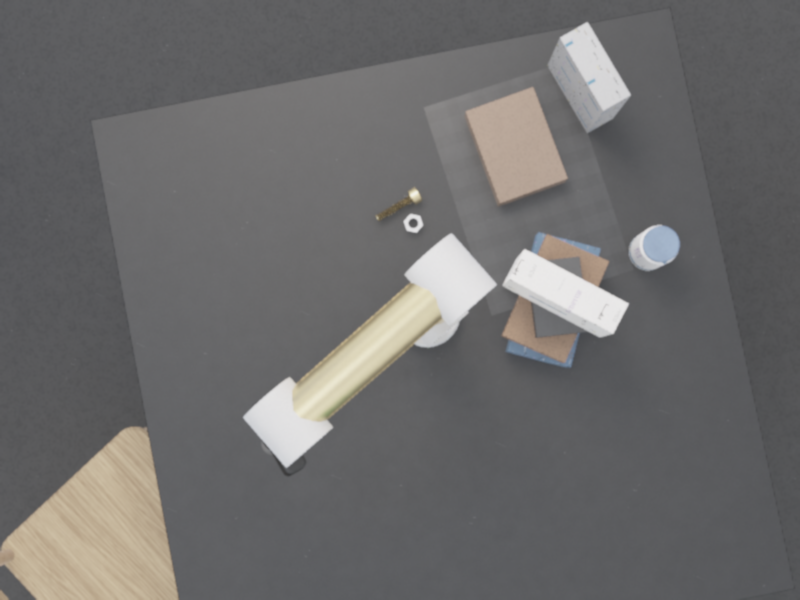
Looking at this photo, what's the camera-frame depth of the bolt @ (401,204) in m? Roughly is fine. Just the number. 2.7
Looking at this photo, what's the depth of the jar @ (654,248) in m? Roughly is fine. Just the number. 2.5
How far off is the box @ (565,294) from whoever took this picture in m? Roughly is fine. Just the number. 2.4
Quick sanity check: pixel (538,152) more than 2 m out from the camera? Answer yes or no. yes
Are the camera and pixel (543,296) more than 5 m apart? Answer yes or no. no
